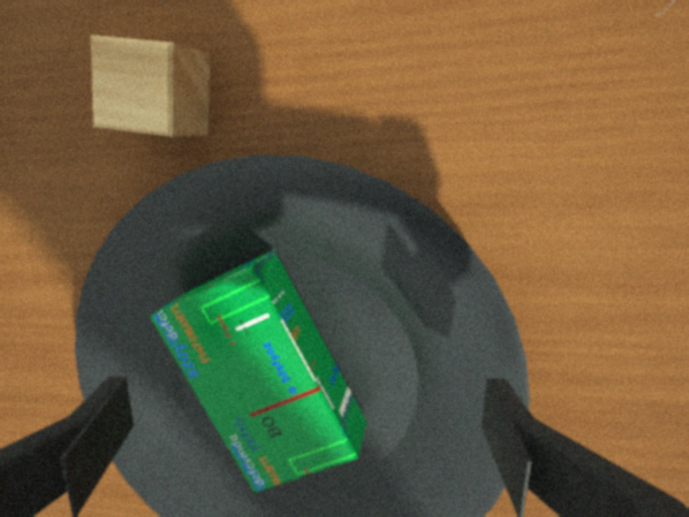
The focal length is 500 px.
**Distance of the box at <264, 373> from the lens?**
15.9 cm.

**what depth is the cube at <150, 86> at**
14.5 cm.

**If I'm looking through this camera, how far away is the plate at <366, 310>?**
17.4 cm.

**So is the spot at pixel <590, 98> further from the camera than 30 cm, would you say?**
No.

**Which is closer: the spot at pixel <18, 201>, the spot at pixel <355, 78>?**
The spot at pixel <355, 78>.

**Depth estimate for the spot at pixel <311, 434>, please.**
16.2 cm.

